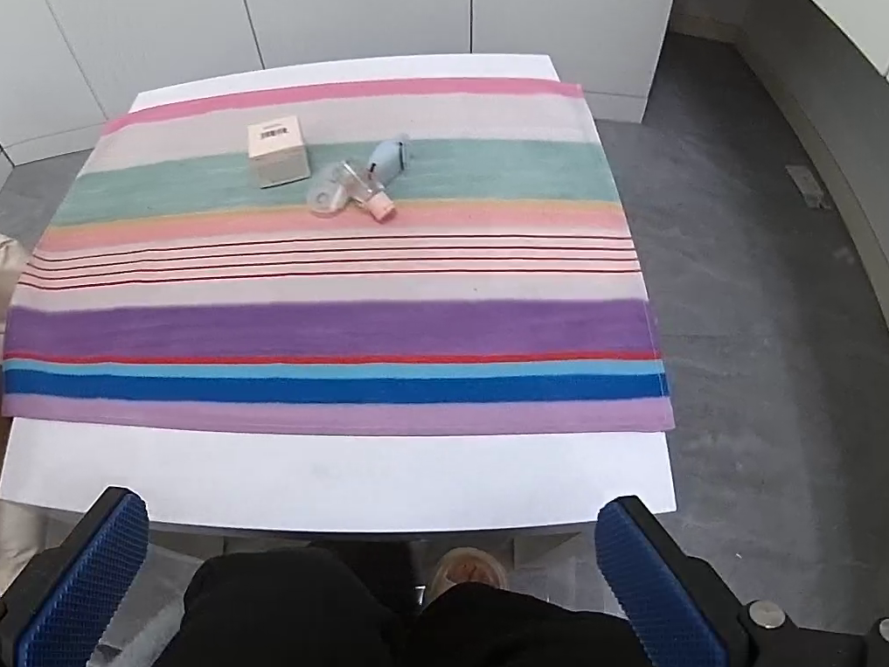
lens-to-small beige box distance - 47 cm
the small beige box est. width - 5 cm
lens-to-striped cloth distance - 45 cm
